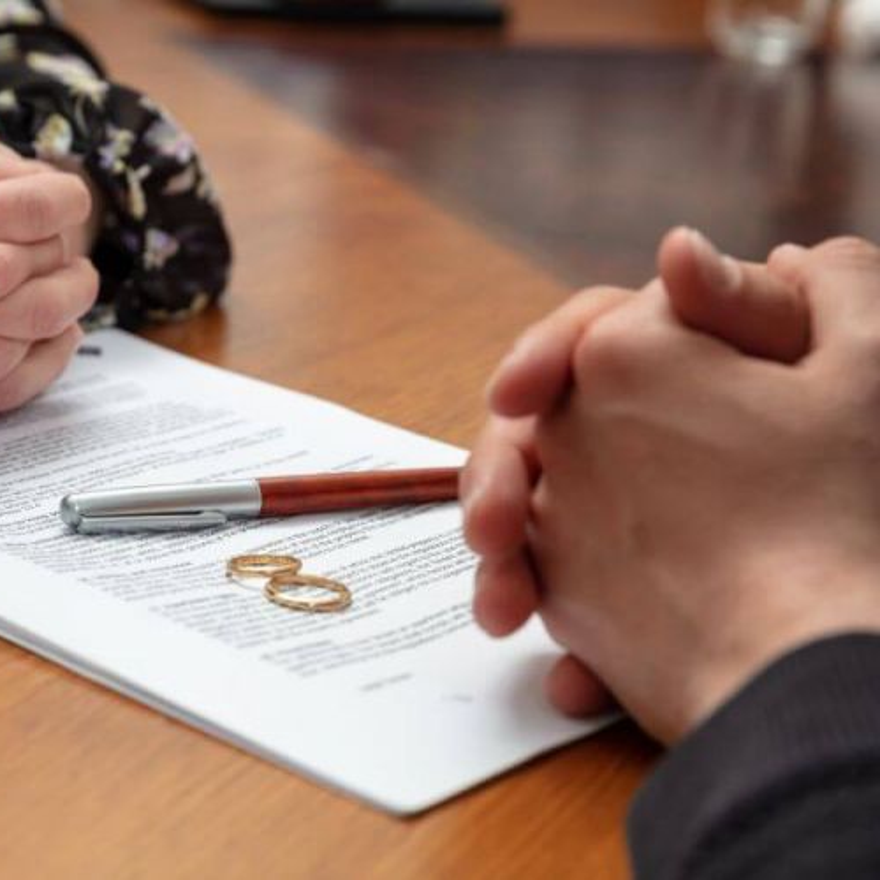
What's the minimum gripper opening that fits around the pen clip at (150, 521) in cm? approximately 0.4 cm
From this photo, how wide is the ballpoint pen at (249, 500) in cm? approximately 1.0 cm
Check whether the width of the wooden pen barrel at (356, 490) is under 2 cm. Yes or no? yes
Who is nearer to the camera, the dark blouse cuff at (129, 180) or the pen clip at (150, 521)? the pen clip
Next: overall length of the pen clip at (150, 521). Measure in cm. approximately 4.0 cm
Give the depth of the ballpoint pen at (249, 500) relative to the camera. Measure in cm. approximately 74.8 cm
